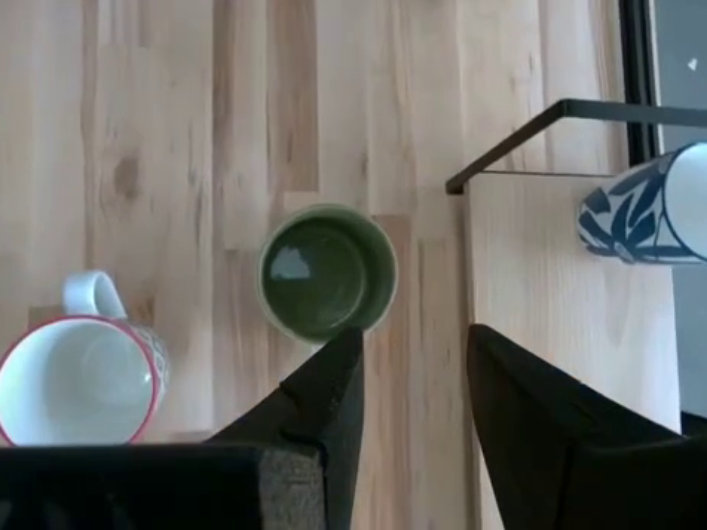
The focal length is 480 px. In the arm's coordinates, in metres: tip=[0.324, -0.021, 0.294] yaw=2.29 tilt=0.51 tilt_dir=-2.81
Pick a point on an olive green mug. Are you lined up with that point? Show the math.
Olive green mug: at (327, 270)
Spot straight below the gripper: (315, 327)
Gap right in the image: about 0.013 m
Gap up in the image: about 0.046 m
Image right, in the arm's axes = (cos(yaw), sin(yaw)) = (cos(2.29), sin(2.29)) = (-0.659, 0.752)
Image up, in the arm's axes = (-sin(yaw), cos(yaw)) = (-0.752, -0.659)
Move = gap right * image right + gap up * image up = 0.013 * (-0.659, 0.752) + 0.046 * (-0.752, -0.659) = (-0.043, -0.021) m
Goal = tip + move = (0.324, -0.021) + (-0.043, -0.021) = (0.281, -0.042) m
Distance to move = sqrt((-0.043)^2 + (-0.021)^2) = 0.048 m
Lined up (within 0.02 m)? 0.048 >= 0.02, so no
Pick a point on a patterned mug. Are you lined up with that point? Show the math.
Patterned mug: at (83, 373)
Spot straight below the gripper: (315, 327)
Gap right in the image: about -0.156 m
Gap up in the image: about -0.032 m
Image right, in the arm's axes = (cos(yaw), sin(yaw)) = (cos(2.29), sin(2.29)) = (-0.659, 0.752)
Image up, in the arm's axes = (-sin(yaw), cos(yaw)) = (-0.752, -0.659)
Move = gap right * image right + gap up * image up = -0.156 * (-0.659, 0.752) + (-0.032) * (-0.752, -0.659) = (0.127, -0.096) m
Goal = tip + move = (0.324, -0.021) + (0.127, -0.096) = (0.451, -0.117) m
Distance to move = sqrt(0.127^2 + (-0.096)^2) = 0.159 m
Lined up (within 0.02 m)? 0.159 >= 0.02, so no
